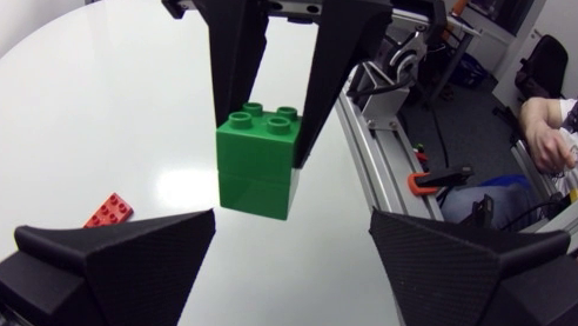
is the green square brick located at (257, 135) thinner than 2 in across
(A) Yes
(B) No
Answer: (A)
